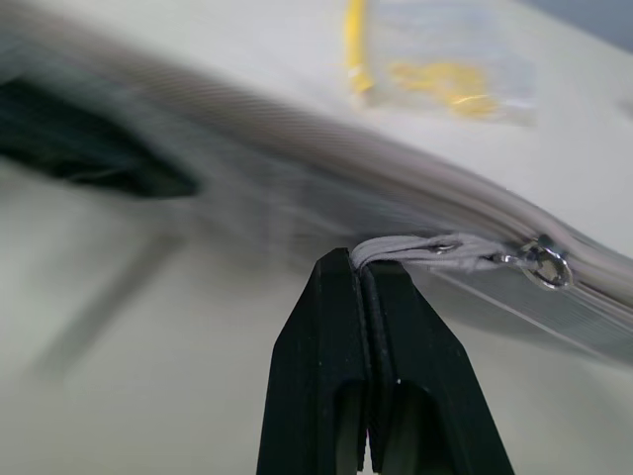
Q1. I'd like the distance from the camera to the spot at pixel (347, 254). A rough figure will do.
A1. In camera coordinates, the spot at pixel (347, 254) has a depth of 3 inches.

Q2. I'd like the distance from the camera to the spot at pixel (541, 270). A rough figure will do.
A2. In camera coordinates, the spot at pixel (541, 270) has a depth of 3 inches.

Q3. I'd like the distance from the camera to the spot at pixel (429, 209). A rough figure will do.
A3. In camera coordinates, the spot at pixel (429, 209) has a depth of 3 inches.

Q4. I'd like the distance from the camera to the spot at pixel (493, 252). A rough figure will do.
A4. In camera coordinates, the spot at pixel (493, 252) has a depth of 3 inches.

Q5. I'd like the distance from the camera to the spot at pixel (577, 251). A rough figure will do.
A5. In camera coordinates, the spot at pixel (577, 251) has a depth of 3 inches.

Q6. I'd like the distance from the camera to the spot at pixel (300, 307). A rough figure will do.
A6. In camera coordinates, the spot at pixel (300, 307) has a depth of 3 inches.

